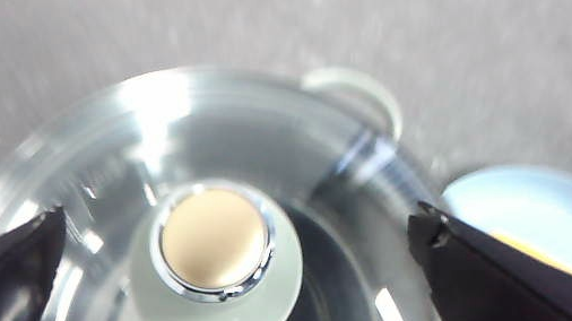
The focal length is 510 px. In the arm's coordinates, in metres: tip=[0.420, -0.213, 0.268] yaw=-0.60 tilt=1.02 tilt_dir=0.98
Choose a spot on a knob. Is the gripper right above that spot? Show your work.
Knob: at (215, 269)
Where the gripper would land: (243, 300)
Gap right in the picture ≈ -0.010 m
Gap up in the picture ≈ 0.009 m
Picture right, in the arm's axes = (cos(yaw), sin(yaw)) = (cos(-0.60), sin(-0.60)) = (0.825, -0.565)
Picture up, in the arm's axes = (-sin(yaw), cos(yaw)) = (0.565, 0.825)
Move = gap right × picture right + gap up × picture up = -0.010 × (0.825, -0.565) + 0.009 × (0.565, 0.825) = (-0.003, 0.013) m
Target = tip + move = (0.420, -0.213) + (-0.003, 0.013) = (0.417, -0.200) m
Distance to move = √((-0.003)² + 0.013²) = 0.013 m
Lined up (within 0.02 m)? 0.013 < 0.02, so yes
